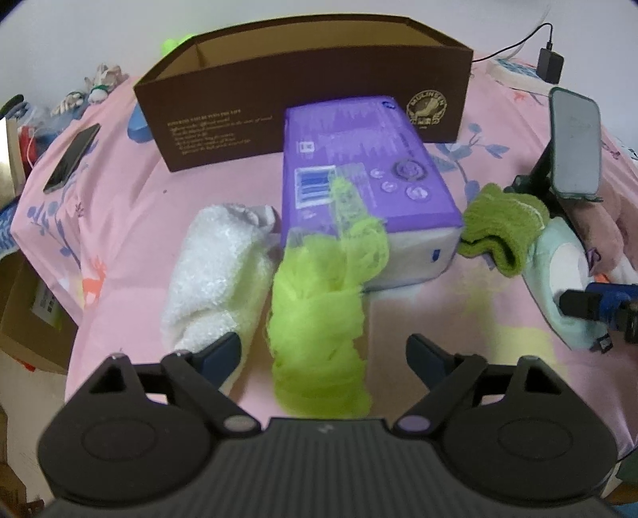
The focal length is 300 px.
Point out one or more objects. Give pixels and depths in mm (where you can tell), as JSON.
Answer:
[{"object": "long brown cardboard box", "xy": [292, 76], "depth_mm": 208}, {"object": "black phone", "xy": [72, 157]}, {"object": "purple plastic-wrapped tissue pack", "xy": [367, 179], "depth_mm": 167}, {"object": "rolled white fluffy towel", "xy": [215, 275], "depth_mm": 139}, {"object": "lime green mesh bath pouf", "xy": [319, 319]}, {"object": "pink floral sheet", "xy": [132, 215], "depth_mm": 255}]

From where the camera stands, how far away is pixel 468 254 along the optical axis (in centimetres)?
20.0

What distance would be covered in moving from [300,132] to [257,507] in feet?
0.72

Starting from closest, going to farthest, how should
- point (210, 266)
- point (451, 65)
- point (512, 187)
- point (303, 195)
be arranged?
1. point (210, 266)
2. point (303, 195)
3. point (451, 65)
4. point (512, 187)

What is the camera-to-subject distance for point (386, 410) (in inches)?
6.01

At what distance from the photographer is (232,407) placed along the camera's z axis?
0.214 ft

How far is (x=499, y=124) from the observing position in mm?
321

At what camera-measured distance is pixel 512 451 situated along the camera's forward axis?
4.4 centimetres

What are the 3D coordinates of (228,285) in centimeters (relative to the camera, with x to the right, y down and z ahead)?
(-4.9, 1.0, 13.9)

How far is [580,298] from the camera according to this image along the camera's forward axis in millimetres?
146

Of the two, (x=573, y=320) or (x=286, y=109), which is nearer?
(x=573, y=320)

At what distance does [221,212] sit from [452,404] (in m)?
0.15

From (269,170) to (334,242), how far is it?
6.59 inches

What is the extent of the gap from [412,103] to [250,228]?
7.91 inches

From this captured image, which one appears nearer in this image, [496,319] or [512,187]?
[496,319]

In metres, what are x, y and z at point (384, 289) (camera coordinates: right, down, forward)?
(0.036, 0.016, 0.196)

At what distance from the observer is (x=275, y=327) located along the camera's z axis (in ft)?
0.43

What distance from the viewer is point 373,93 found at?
23.0 centimetres
